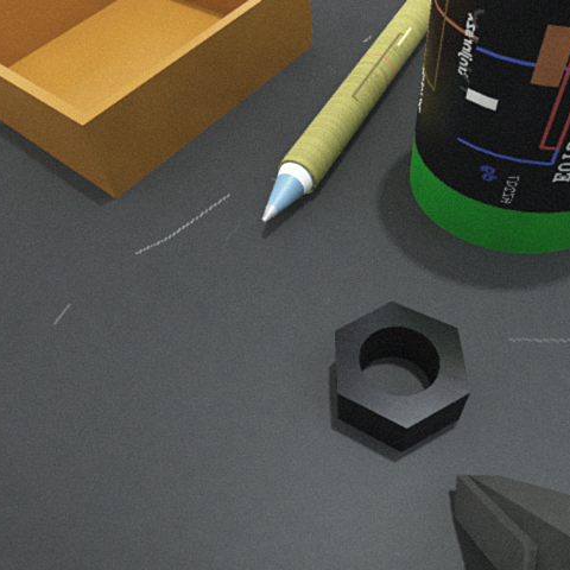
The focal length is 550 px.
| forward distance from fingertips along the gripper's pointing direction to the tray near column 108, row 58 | 12.6 centimetres. |
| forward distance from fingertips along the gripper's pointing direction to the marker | 6.8 centimetres. |
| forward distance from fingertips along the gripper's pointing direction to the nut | 1.8 centimetres. |
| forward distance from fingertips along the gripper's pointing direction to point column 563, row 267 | 3.4 centimetres. |
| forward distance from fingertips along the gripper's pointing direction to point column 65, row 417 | 2.8 centimetres. |
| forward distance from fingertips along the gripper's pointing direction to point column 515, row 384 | 1.6 centimetres. |
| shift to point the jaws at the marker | Right: 4.6 centimetres, then up: 8.8 centimetres. |
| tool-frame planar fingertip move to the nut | Right: 5.1 centimetres, then up: 2.4 centimetres. |
